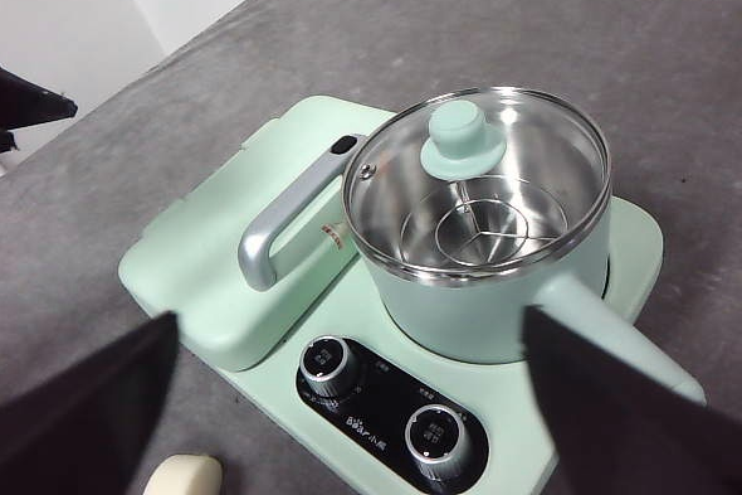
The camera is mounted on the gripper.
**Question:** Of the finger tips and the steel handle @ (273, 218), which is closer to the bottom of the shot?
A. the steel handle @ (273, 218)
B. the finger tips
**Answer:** B

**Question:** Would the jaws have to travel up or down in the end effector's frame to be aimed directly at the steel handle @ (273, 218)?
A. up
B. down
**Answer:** B

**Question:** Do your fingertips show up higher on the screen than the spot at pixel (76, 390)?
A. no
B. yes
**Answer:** B

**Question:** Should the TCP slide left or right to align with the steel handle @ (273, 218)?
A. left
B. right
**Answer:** A

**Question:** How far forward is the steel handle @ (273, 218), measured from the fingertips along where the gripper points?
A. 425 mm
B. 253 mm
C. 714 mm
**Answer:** B

